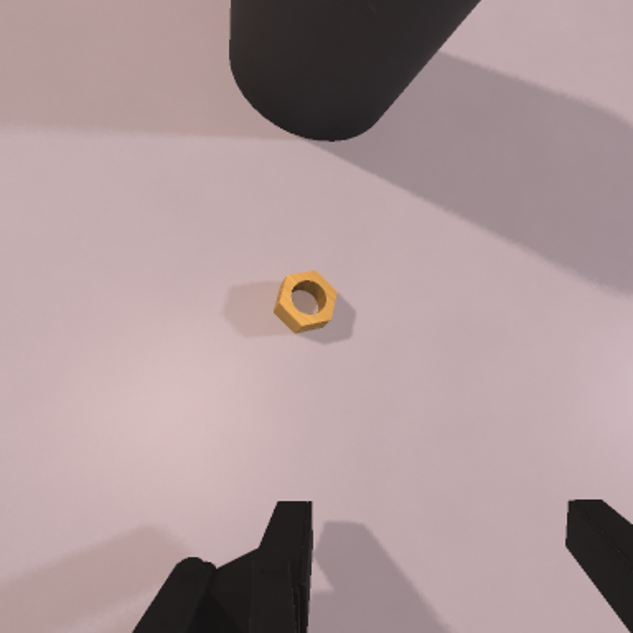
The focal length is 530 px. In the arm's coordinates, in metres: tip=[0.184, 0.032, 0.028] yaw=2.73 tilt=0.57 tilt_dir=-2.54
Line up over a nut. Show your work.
Nut: pixel (315, 290)
Where the gripper would land: (394, 519)
Error right in the picture ≈ -0.024 m
Error up in the picture ≈ 0.066 m
Picture right, in the arm's axes = (cos(yaw), sin(yaw)) = (cos(2.73), sin(2.73)) = (-0.916, 0.400)
Picture up, in the arm's axes = (-sin(yaw), cos(yaw)) = (-0.400, -0.916)
Move = error right * picture right + error up * picture up = -0.024 * (-0.916, 0.400) + 0.066 * (-0.400, -0.916) = (-0.004, -0.070) m
New position = tip + move = (0.184, 0.032) + (-0.004, -0.070) = (0.180, -0.038) m
Distance to move = sqrt((-0.004)^2 + (-0.070)^2) = 0.070 m
Lined up already (within 0.02 m)? 0.070 >= 0.02, so no
